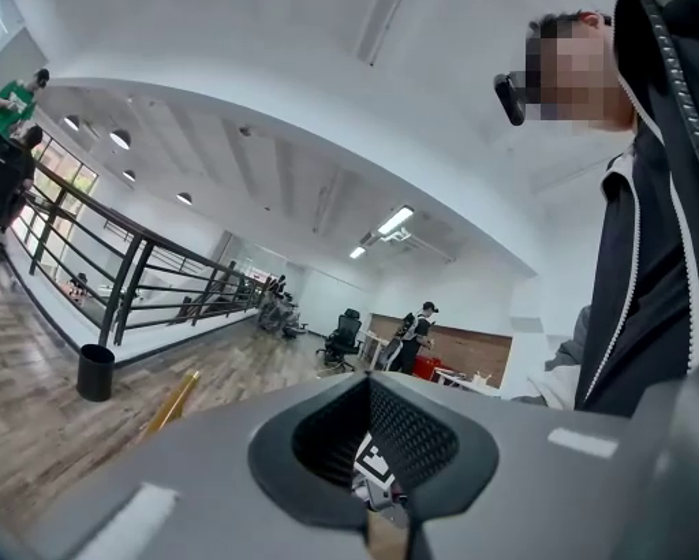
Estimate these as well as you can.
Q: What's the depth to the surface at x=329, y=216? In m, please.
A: 5.49
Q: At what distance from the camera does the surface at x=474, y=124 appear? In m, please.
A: 1.78
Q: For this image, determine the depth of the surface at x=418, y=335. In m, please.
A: 3.04
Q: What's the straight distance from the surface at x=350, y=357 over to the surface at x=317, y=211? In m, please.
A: 4.01
